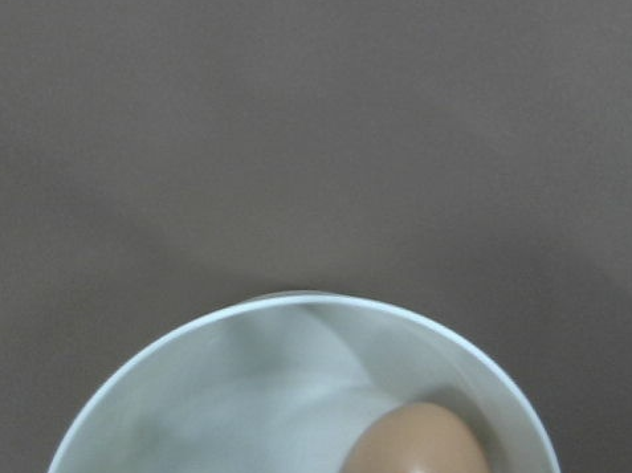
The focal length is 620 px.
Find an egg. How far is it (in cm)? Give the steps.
Location: (418, 460)
Edges: (346, 457), (484, 457)
Size in pixels = 484 - 346 = 138 px
Physical size ≈ 3.5 cm
Depth = focal length × physical size / size in pixels = 620 × 3.5 / 138 = 15.7 cm
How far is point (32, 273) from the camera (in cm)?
17.1
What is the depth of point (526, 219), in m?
0.183
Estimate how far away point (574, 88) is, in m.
0.180
